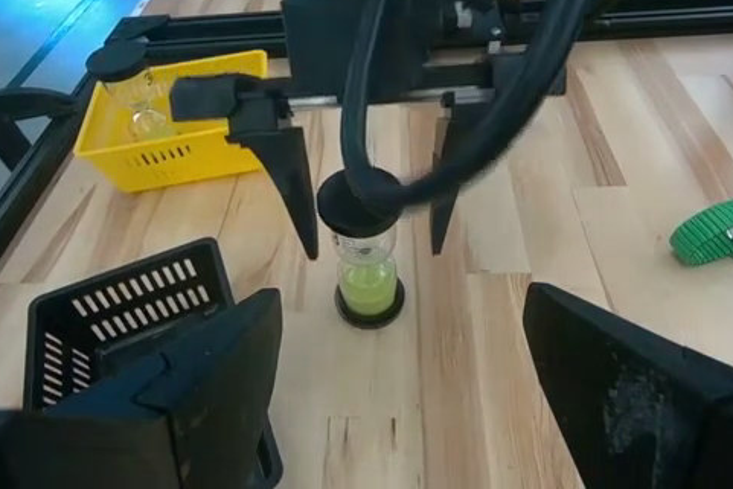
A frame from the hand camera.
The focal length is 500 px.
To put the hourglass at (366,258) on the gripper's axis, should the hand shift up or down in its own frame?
down
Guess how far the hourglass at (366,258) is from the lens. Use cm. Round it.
27
